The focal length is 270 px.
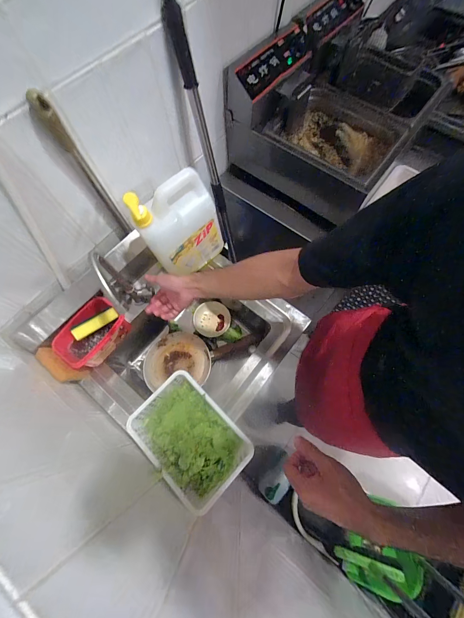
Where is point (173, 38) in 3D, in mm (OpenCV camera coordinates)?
(-110, -512, 502)

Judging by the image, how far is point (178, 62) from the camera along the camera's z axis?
54.0cm

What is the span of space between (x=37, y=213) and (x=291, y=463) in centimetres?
63.9

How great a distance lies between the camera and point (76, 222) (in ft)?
1.975

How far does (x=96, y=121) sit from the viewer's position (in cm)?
52.8

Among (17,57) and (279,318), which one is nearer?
(17,57)

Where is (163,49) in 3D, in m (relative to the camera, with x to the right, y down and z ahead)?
(-0.131, -0.500, 0.511)

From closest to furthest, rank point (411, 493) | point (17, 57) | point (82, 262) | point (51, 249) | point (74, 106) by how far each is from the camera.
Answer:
1. point (17, 57)
2. point (74, 106)
3. point (51, 249)
4. point (82, 262)
5. point (411, 493)

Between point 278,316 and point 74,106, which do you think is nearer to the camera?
point 74,106

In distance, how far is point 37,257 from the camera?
581 mm

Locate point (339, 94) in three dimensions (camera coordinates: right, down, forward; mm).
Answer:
(325, -649, 788)

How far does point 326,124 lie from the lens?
0.818m

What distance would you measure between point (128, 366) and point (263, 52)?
954 mm

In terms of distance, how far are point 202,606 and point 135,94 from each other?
862 millimetres

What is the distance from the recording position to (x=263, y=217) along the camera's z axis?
87.1cm

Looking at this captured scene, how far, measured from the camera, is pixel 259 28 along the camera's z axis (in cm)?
85.7

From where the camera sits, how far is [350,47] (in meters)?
0.772

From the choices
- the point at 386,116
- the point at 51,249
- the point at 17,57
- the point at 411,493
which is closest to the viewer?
the point at 17,57

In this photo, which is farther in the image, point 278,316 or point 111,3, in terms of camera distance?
point 278,316

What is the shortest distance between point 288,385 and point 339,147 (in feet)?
3.552

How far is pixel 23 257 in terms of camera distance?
1.842 feet

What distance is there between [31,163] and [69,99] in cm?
13.1

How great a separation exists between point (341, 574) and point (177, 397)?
0.982m
